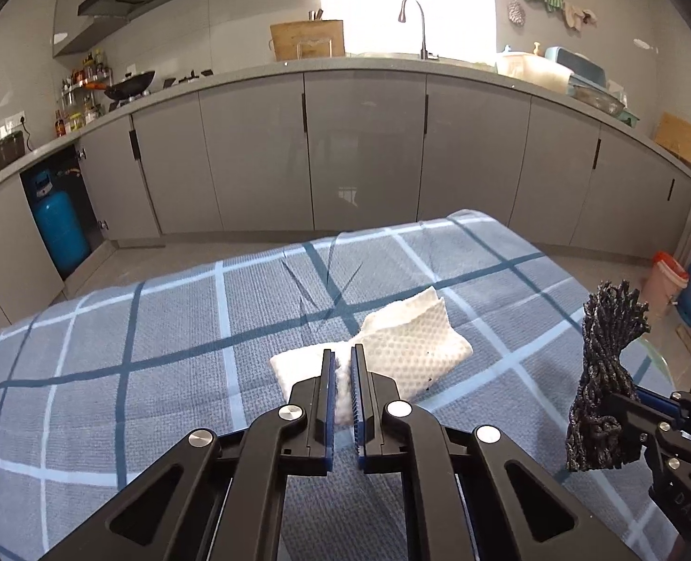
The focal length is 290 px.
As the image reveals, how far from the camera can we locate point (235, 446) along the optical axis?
2.69 inches

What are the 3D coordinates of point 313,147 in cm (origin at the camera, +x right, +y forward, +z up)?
(-11.4, 99.3, 49.0)

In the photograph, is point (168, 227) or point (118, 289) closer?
point (118, 289)

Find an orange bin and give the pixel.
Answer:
(667, 280)

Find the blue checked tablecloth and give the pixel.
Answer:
(154, 351)

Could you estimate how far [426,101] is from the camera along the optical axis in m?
0.85

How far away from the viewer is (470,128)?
886 millimetres

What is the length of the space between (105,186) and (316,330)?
5.202ft

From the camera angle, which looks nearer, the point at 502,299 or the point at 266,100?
the point at 502,299

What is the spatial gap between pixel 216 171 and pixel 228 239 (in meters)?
0.34

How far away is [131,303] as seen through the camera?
0.842 feet

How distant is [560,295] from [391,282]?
20.0 centimetres

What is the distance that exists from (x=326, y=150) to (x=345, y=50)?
660 millimetres

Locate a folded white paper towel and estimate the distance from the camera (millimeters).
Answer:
(403, 351), 137 millimeters

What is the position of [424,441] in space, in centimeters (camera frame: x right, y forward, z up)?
(2.0, 6.4, -4.1)

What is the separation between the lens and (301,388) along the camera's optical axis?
9.2 centimetres

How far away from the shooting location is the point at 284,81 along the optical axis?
2.730 ft

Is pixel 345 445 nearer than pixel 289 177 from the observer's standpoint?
Yes

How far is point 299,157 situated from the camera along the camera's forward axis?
40.09 inches

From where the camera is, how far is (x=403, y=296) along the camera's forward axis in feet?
0.87

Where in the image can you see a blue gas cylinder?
(60, 233)
